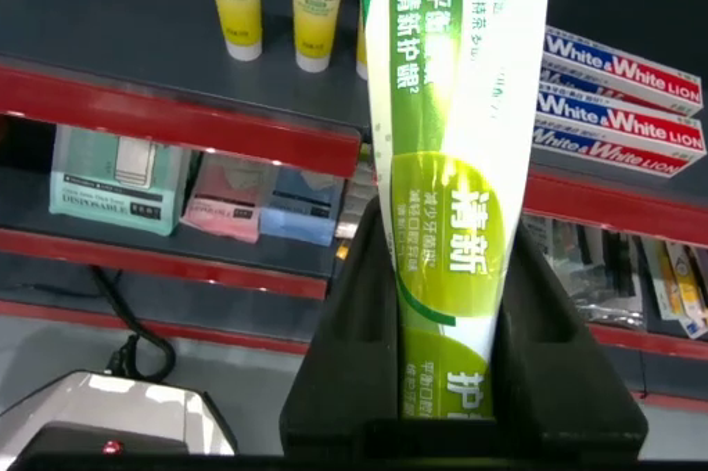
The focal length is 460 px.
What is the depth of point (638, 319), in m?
0.82
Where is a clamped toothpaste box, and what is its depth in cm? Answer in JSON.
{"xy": [299, 212], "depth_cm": 74.5}
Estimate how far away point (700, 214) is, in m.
0.41
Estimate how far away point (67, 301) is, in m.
1.04
